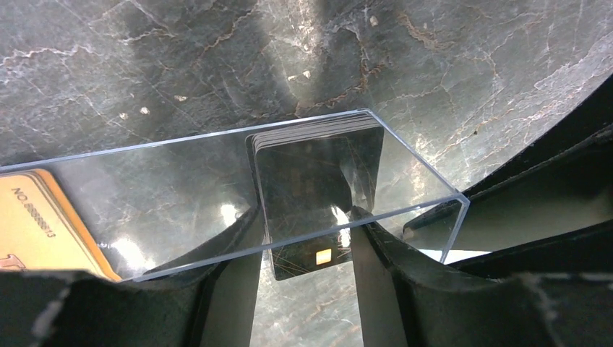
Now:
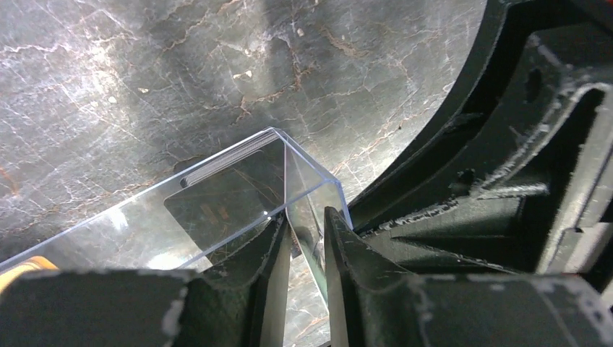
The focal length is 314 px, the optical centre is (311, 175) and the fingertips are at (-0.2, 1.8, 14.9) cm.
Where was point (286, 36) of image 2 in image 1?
[356, 26]
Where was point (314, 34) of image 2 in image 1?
[390, 22]
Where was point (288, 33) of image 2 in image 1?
[358, 22]
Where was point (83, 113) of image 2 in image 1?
[111, 127]
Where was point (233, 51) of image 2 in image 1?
[289, 47]
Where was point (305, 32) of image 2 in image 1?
[379, 20]
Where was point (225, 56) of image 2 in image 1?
[279, 53]
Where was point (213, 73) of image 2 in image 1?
[264, 75]
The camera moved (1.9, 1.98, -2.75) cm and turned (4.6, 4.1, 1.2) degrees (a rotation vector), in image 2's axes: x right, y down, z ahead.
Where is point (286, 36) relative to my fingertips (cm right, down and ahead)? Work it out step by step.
In image 1: (356, 26)
Lens distortion: small
Corrected for the turn = (356, 26) rotated by (-4.6, -4.1, -1.2) degrees = (329, 56)
Parallax in x = 329 - 286 = 43 px
Pixels from centre = 329 - 311 = 18 px
Depth = (focal length * move right - pixels from centre * move ahead) / parallax = (314 * 1.9 - 18 * (-2.75)) / 43 = (596.6 - (-49.5)) / 43 = 646.1 / 43 = 15.0 cm
Right of the camera = (x - centre x) * depth / focal length = (286 - 311) * 15.0 / 314 = -1.2 cm
Down from the camera = (y - centre y) * depth / focal length = (36 - 175) * 15.0 / 314 = -6.6 cm
Offset = (right, down, depth) - fingertips = (-1.2, -6.6, 15.0) - (-0.2, 1.8, 14.9) = (-1.0, -8.4, 0.1) cm
Is that point where the fingertips would close? no
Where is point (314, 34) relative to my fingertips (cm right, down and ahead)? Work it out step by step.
In image 1: (390, 22)
Lens distortion: small
Corrected for the turn = (390, 22) rotated by (-4.6, -4.1, -1.2) degrees = (361, 53)
Parallax in x = 361 - 314 = 47 px
Pixels from centre = 361 - 311 = 50 px
Depth = (focal length * move right - pixels from centre * move ahead) / parallax = (314 * 1.9 - 50 * (-2.75)) / 47 = (596.6 - (-137.5)) / 47 = 734.1 / 47 = 15.6 cm
Right of the camera = (x - centre x) * depth / focal length = (314 - 311) * 15.6 / 314 = 0.1 cm
Down from the camera = (y - centre y) * depth / focal length = (34 - 175) * 15.6 / 314 = -7.0 cm
Offset = (right, down, depth) - fingertips = (0.1, -7.0, 15.6) - (-0.2, 1.8, 14.9) = (0.3, -8.8, 0.7) cm
Is that point where the fingertips would close? no
